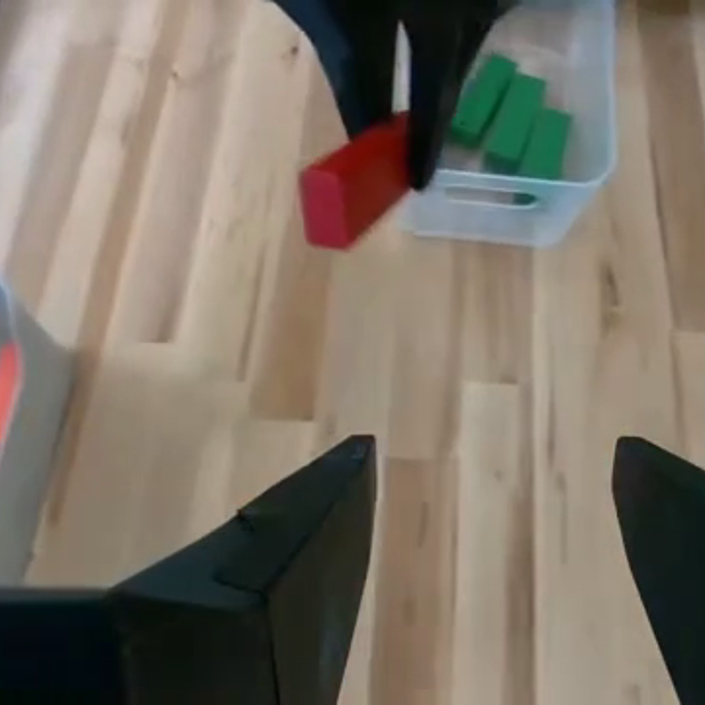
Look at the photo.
A gripper closing on the small red rectangular block @ <355, 183> needs an opening of about 2cm.
Measured from the camera, the small red rectangular block @ <355, 183> is 18cm away.
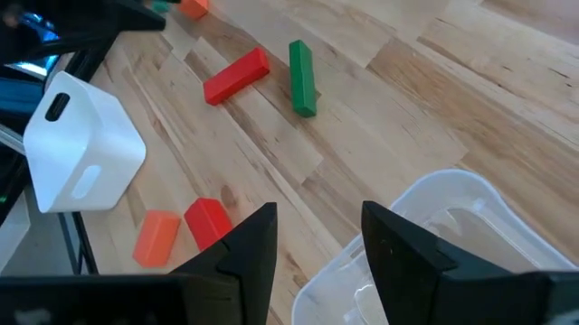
A gripper closing on the orange block @ <157, 235> needs an opening of about 4cm.
Measured from the camera, the orange block @ <157, 235> is 34cm away.
